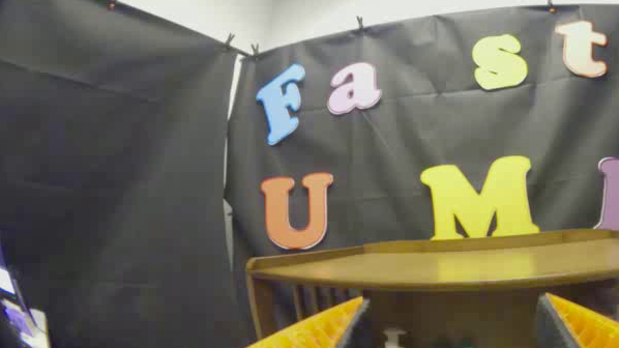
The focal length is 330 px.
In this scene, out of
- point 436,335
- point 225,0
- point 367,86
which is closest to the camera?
point 436,335

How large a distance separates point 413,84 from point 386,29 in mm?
372

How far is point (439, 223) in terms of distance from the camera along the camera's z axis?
995 mm

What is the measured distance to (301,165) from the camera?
1.315 m

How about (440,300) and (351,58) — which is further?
(351,58)

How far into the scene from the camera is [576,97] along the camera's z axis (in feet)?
2.643

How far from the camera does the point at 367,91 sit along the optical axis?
123.5 cm

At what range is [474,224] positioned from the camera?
931 mm

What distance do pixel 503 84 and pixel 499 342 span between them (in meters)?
0.944

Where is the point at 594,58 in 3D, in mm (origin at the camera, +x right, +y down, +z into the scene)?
(959, -499, 791)

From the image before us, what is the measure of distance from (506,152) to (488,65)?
0.393 m

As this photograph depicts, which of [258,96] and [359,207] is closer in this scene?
[359,207]

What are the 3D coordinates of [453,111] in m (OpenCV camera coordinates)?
(0.481, -0.249, 1.038)

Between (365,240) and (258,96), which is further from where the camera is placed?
(258,96)

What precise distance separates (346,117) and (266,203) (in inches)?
19.78

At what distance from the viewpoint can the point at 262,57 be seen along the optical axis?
5.348ft

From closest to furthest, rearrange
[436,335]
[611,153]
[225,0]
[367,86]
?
1. [436,335]
2. [611,153]
3. [367,86]
4. [225,0]

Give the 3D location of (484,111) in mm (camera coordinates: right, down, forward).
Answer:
(570, -245, 977)

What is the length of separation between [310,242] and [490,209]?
656 mm

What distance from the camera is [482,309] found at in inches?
21.66

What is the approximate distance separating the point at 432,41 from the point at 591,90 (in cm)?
65.5

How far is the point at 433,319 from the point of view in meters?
0.608

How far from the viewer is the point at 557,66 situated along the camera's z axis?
0.870 metres
